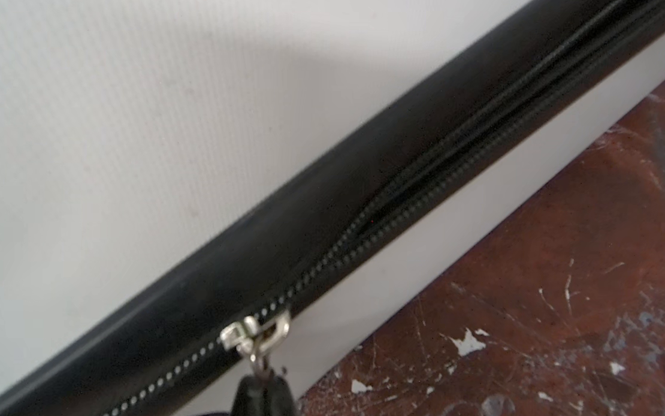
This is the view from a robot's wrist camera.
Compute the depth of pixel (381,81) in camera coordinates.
The depth is 7.5cm.
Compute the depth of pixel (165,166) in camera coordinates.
The depth is 6.0cm.
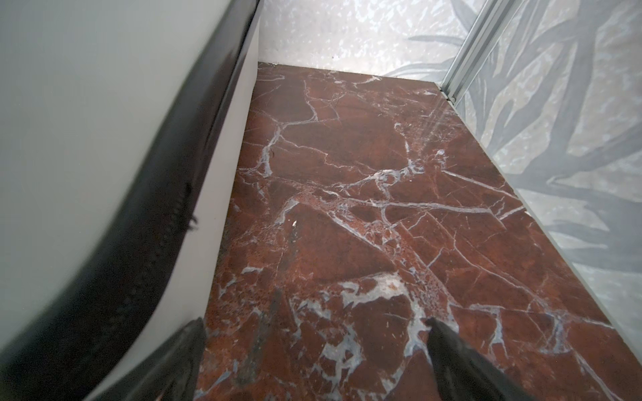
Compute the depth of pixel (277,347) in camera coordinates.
The depth is 13.9cm.
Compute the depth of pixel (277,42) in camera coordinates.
The depth is 37.2cm.
